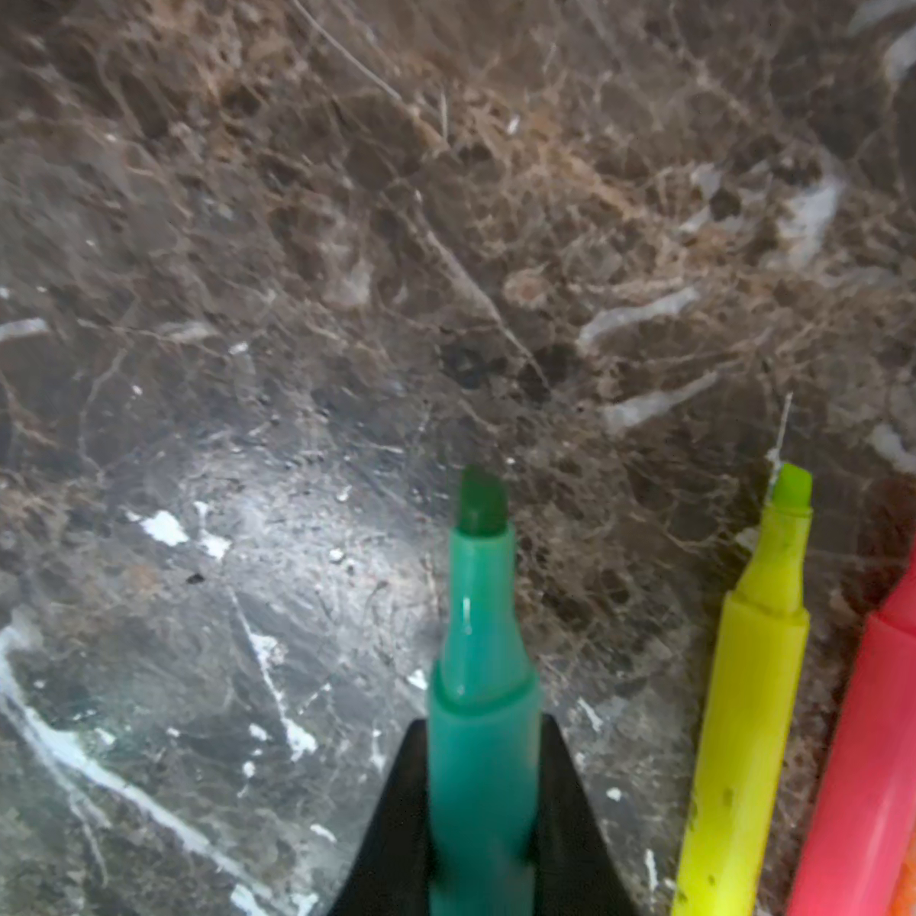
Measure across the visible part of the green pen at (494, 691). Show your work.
Physical size ~ 1.7 cm
Edges: (430, 691), (540, 691)
Size in pixels = 540 - 430 = 110 px
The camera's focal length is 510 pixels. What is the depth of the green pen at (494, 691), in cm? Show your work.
Depth = focal length * physical size / size in pixels = 510 * 1.7 / 110 = 7.9 cm
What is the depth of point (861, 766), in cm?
10.1
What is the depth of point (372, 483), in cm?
11.2
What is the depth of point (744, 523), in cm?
10.5
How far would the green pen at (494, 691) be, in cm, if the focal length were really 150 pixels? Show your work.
Depth = focal length * physical size / size in pixels = 150 * 1.7 / 110 = 2.3 cm
